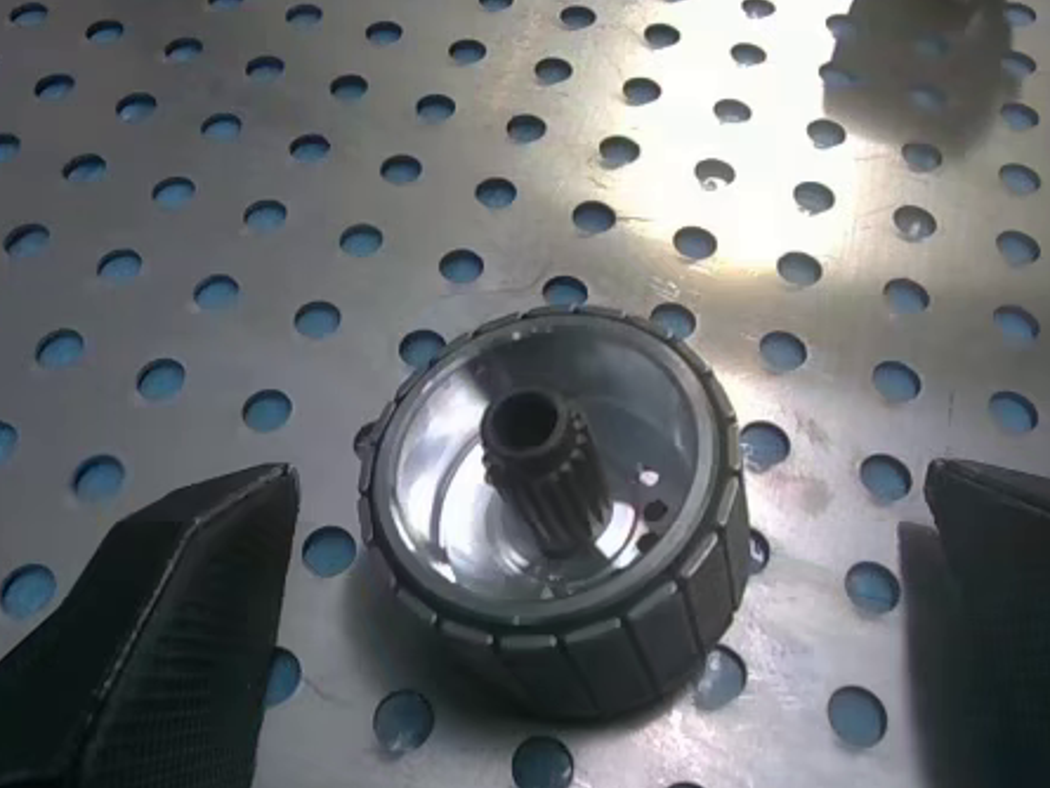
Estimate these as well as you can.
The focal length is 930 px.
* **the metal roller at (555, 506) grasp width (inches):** 1.5
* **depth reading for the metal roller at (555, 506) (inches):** 3.2
